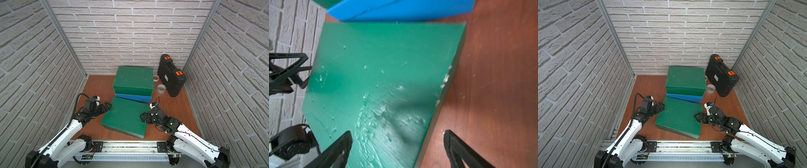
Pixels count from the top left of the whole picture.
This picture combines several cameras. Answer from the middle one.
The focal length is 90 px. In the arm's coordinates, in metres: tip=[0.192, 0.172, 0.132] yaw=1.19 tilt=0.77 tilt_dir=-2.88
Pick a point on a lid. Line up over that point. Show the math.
Lid: at (378, 65)
Spot straight below the gripper: (404, 133)
Gap right in the image ≈ -0.044 m
Gap up in the image ≈ 0.078 m
Image right, in the arm's axes = (cos(yaw), sin(yaw)) = (cos(1.19), sin(1.19)) = (0.372, 0.928)
Image up, in the arm's axes = (-sin(yaw), cos(yaw)) = (-0.928, 0.372)
Move = gap right * image right + gap up * image up = -0.044 * (0.372, 0.928) + 0.078 * (-0.928, 0.372) = (-0.089, -0.012) m
New position = tip + move = (0.192, 0.172) + (-0.089, -0.012) = (0.103, 0.160) m
Length of the move = sqrt((-0.089)^2 + (-0.012)^2) = 0.090 m
Lined up before moving (within 0.02 m)? 0.090 >= 0.02, so no
